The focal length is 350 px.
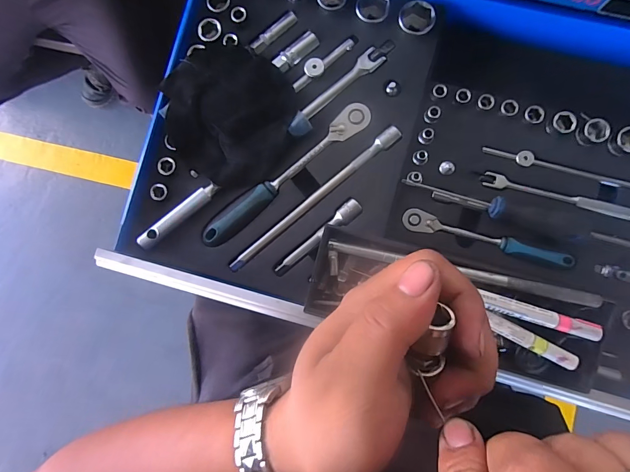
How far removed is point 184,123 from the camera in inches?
15.88

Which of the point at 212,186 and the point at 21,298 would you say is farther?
the point at 21,298

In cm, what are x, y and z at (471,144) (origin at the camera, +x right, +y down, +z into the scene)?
(17.8, -10.4, 40.6)

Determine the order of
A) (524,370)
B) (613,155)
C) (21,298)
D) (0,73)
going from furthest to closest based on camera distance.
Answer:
1. (21,298)
2. (0,73)
3. (613,155)
4. (524,370)

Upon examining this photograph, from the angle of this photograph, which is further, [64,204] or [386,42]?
[64,204]

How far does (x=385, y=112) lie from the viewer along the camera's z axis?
412mm

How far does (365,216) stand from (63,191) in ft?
4.650

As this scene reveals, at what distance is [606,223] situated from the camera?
15.33 inches

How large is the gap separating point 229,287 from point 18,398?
1.580m

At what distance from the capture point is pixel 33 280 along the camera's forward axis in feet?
4.466

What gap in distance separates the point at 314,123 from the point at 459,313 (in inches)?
12.31

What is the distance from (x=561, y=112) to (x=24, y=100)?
164.9cm

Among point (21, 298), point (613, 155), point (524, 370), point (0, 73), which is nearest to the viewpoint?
point (524, 370)

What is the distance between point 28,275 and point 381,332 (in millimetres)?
1672

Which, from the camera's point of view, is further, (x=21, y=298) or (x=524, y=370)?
(x=21, y=298)

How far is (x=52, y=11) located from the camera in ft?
2.653

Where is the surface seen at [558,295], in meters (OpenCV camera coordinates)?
(0.222, 0.054, 0.327)

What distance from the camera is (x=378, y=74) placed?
415 mm

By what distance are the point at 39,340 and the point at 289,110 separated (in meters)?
1.511

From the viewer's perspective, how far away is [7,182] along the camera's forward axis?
1.357m

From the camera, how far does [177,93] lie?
0.402 metres

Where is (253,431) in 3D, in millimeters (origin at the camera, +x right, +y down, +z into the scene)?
(-31, 100, 180)

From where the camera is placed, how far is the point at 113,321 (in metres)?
1.372
